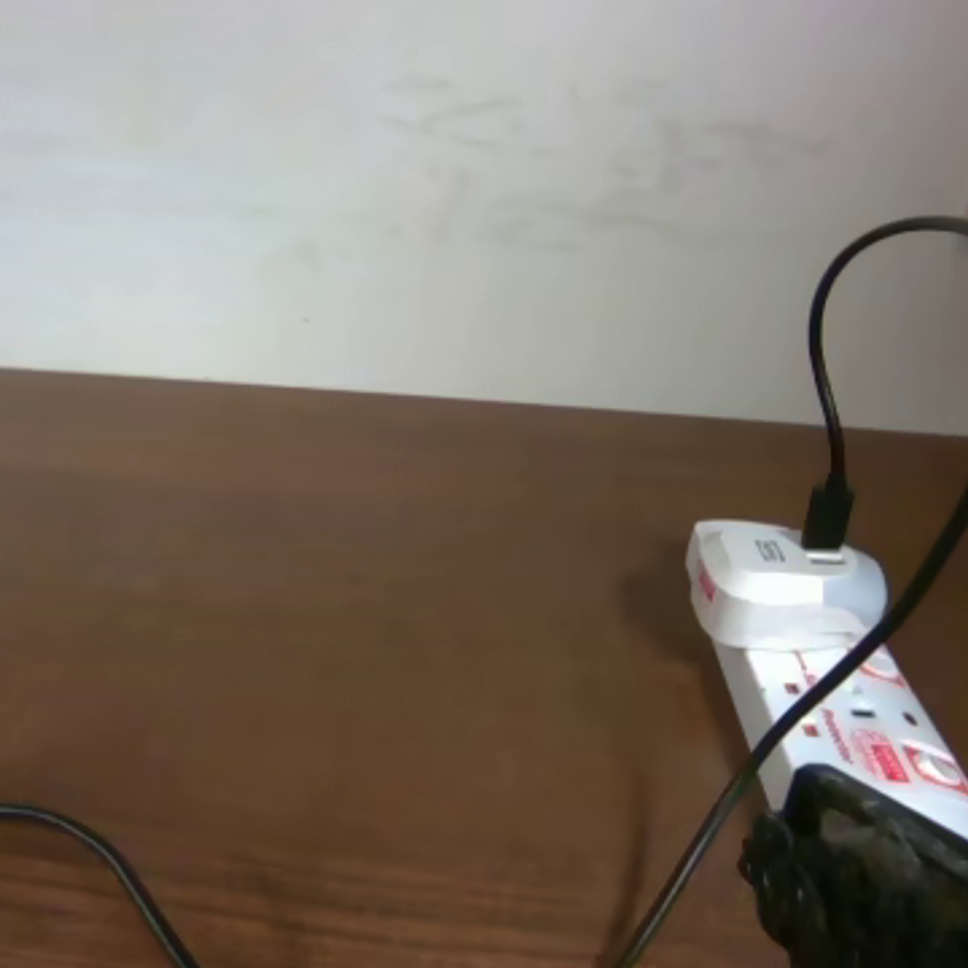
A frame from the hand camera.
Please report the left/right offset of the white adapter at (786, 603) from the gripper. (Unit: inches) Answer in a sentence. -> The lateral move that lines the hand up with the white adapter at (786, 603) is 6.4 inches to the right.
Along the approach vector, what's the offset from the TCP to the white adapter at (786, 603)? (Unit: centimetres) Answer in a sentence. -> Only counting the approach direction, the white adapter at (786, 603) is forward of the fingertip plane by 22.0 centimetres.
